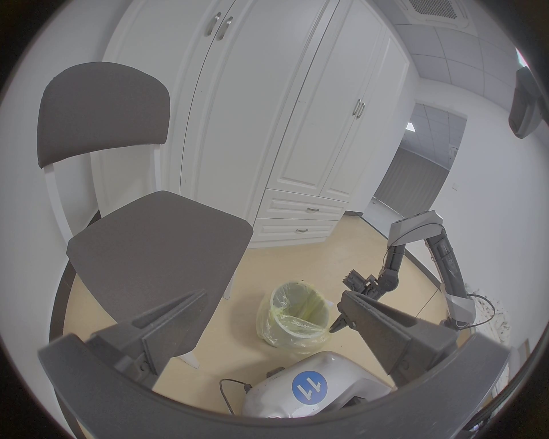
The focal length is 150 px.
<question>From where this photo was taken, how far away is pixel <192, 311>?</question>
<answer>Maybe 7.1 centimetres.</answer>
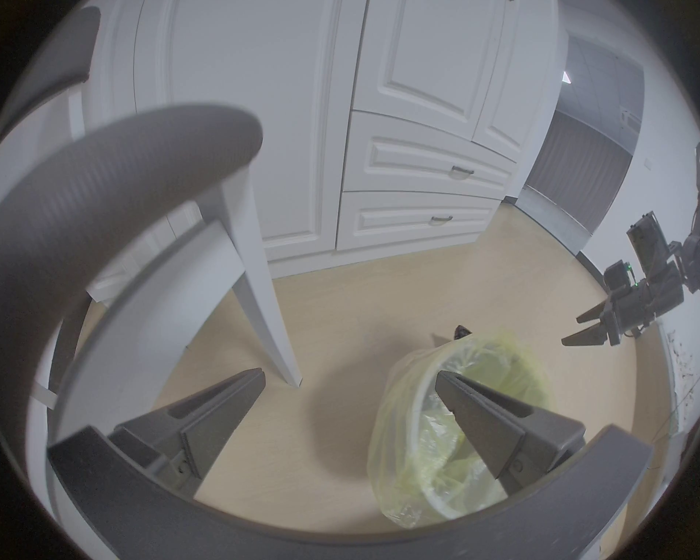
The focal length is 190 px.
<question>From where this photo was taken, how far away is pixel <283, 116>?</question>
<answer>Maybe 26.7 centimetres.</answer>
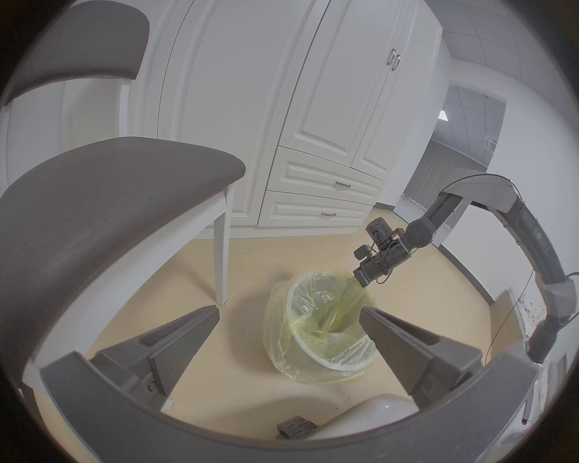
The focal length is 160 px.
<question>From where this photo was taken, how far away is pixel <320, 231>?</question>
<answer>Maybe 95.0 centimetres.</answer>
